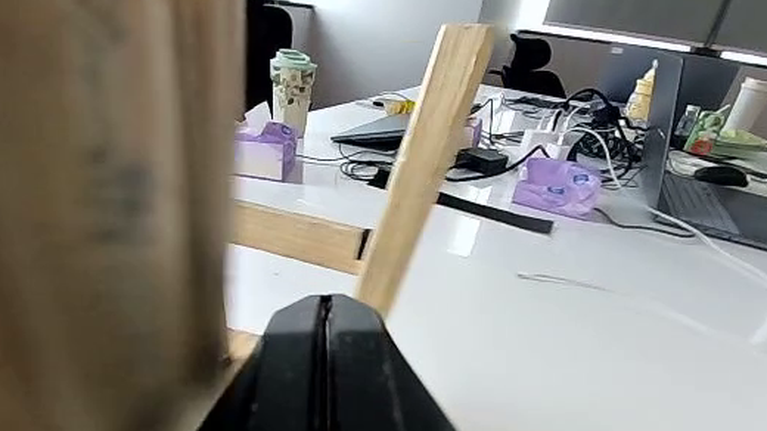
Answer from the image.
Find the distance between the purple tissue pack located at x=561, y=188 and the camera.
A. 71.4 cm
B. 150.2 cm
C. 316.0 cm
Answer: A. 71.4 cm
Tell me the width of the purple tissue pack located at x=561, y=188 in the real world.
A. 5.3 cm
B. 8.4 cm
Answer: B. 8.4 cm
